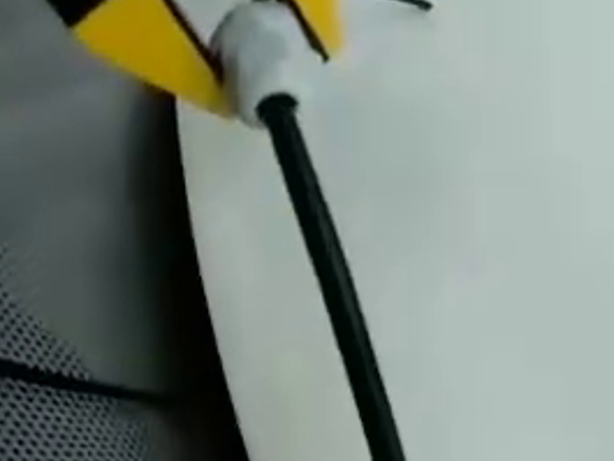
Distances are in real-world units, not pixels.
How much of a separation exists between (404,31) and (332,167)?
0.410 ft

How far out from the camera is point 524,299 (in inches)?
7.92

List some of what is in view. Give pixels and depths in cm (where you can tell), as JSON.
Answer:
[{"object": "cable", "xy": [341, 302]}, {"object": "gland", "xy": [256, 45], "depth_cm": 10.1}]

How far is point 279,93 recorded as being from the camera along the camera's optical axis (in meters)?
0.10

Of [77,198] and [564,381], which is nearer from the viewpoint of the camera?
[564,381]

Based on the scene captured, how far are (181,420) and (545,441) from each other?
0.494 ft

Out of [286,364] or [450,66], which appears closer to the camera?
[286,364]

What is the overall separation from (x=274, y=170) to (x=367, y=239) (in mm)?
59

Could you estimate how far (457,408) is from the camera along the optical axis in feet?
0.58

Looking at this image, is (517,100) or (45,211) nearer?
(45,211)

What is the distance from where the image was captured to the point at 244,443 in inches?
6.92

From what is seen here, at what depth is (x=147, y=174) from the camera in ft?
0.81

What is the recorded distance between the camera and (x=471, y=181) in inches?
9.23

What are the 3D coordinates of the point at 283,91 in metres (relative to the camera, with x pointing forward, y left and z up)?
(0.099, 0.006, 0.029)

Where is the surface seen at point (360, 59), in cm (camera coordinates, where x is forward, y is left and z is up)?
(28.3, -2.8, 10.4)

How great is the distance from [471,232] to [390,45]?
0.460ft

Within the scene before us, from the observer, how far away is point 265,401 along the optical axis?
0.604 feet

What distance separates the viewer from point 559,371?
183mm
